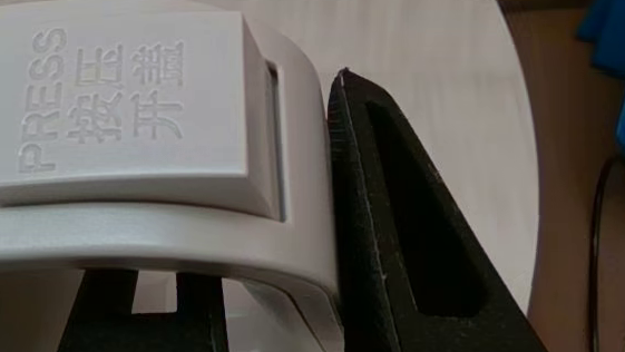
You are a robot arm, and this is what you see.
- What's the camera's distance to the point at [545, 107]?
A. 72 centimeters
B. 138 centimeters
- A. 72 centimeters
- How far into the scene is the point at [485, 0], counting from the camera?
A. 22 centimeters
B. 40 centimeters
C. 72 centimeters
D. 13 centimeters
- B. 40 centimeters
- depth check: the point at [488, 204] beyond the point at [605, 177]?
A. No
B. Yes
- A. No
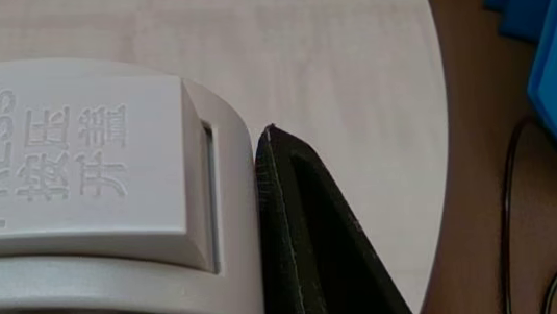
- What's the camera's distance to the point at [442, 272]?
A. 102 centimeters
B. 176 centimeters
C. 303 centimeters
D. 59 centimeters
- D. 59 centimeters
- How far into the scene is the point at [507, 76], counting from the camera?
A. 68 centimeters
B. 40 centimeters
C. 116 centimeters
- A. 68 centimeters
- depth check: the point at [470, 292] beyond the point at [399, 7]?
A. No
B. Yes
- B. Yes
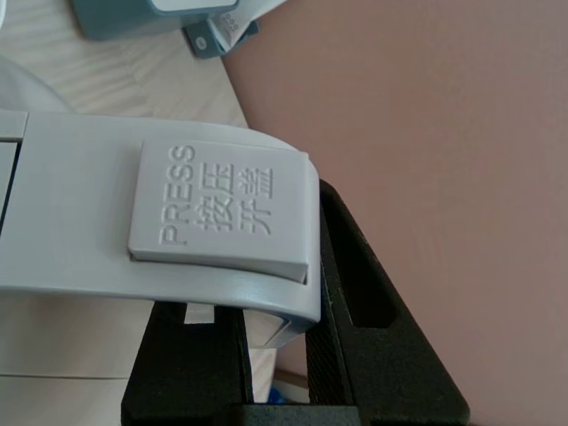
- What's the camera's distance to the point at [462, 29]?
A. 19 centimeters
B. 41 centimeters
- B. 41 centimeters
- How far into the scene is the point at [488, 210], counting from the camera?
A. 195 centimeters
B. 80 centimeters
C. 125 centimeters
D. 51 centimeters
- D. 51 centimeters
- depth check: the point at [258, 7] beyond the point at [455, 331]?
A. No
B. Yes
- A. No
